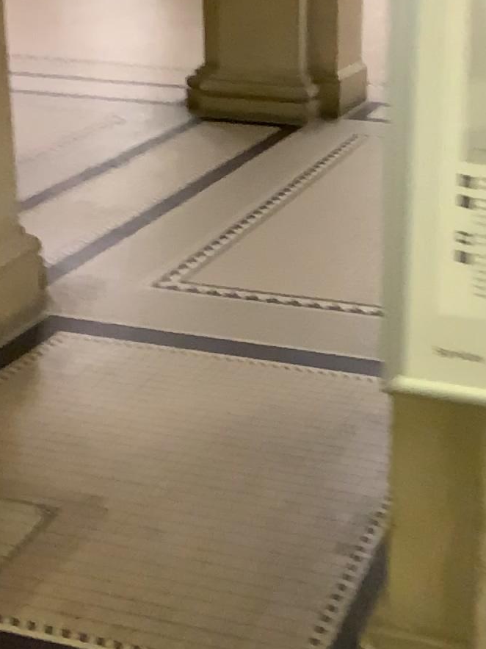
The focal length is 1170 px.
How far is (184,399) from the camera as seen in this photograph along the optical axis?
3.50 meters

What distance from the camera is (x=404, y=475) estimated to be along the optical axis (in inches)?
74.6

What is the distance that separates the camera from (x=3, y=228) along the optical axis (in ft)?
13.0

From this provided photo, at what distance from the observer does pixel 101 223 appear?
16.4ft

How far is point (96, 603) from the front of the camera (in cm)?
258

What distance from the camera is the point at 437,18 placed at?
117 centimetres

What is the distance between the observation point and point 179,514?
2907 mm

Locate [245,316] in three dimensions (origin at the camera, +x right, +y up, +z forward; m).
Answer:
(0.01, 0.03, 4.08)

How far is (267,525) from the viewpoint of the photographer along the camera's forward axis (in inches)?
112

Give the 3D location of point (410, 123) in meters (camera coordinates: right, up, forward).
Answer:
(0.18, 0.21, 1.23)

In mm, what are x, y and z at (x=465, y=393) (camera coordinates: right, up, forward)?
(249, -77, 1304)

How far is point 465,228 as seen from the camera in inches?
48.5
